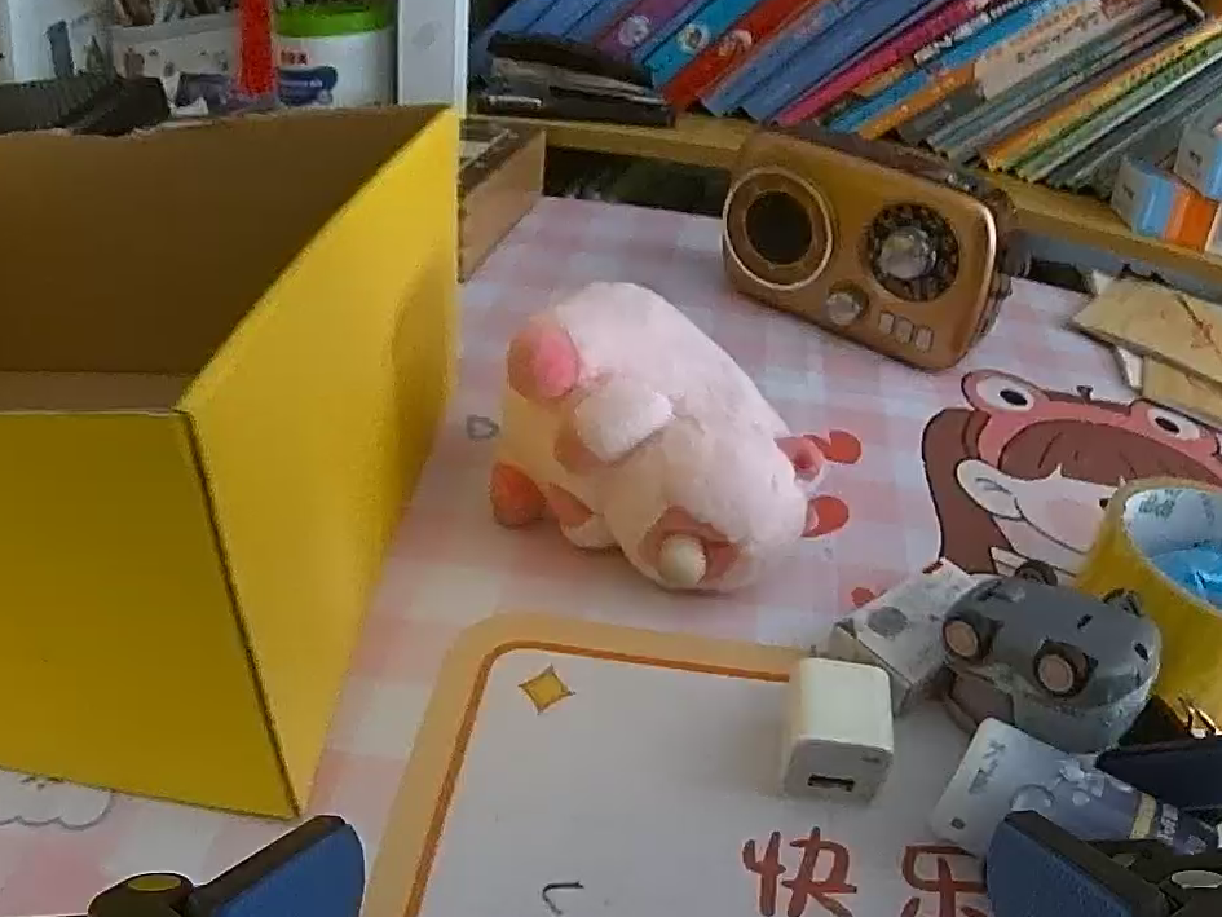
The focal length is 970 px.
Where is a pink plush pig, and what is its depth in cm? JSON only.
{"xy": [665, 461], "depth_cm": 27.5}
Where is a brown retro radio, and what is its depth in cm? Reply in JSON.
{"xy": [872, 247], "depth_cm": 41.7}
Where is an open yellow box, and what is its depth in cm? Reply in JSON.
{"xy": [31, 538], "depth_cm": 16.3}
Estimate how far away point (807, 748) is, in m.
0.239
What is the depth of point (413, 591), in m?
0.294
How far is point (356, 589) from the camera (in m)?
0.269
